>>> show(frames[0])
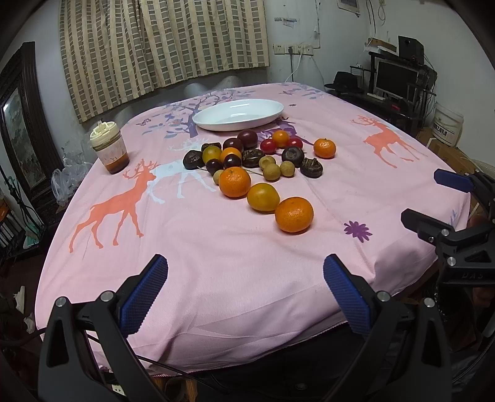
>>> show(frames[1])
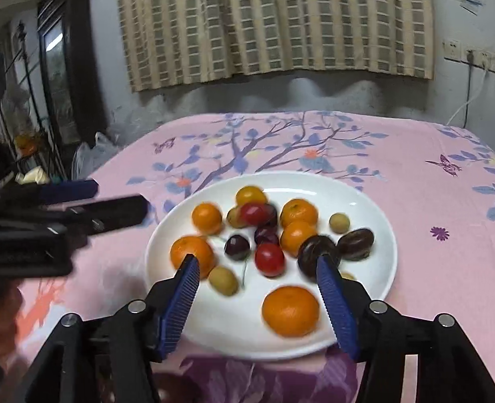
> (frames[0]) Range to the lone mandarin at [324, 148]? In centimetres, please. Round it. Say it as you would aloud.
thirty-one centimetres
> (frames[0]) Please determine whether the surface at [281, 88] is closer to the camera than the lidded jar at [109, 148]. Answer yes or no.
no
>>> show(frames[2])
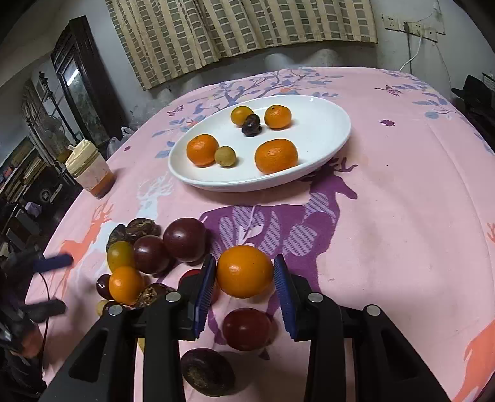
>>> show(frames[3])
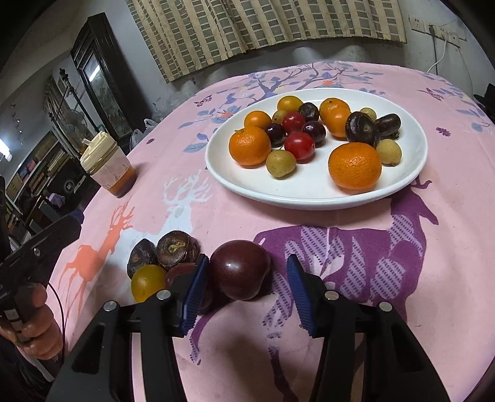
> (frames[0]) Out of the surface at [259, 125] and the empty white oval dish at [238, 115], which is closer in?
the surface at [259, 125]
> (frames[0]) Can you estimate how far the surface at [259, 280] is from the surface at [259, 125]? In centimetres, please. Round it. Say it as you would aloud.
thirty-seven centimetres
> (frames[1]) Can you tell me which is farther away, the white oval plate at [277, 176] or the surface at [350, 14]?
the surface at [350, 14]
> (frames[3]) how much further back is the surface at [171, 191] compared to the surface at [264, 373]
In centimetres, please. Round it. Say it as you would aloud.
sixteen centimetres
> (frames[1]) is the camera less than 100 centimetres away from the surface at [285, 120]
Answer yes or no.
yes
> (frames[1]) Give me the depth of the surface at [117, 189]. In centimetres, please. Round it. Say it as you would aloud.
forty-two centimetres
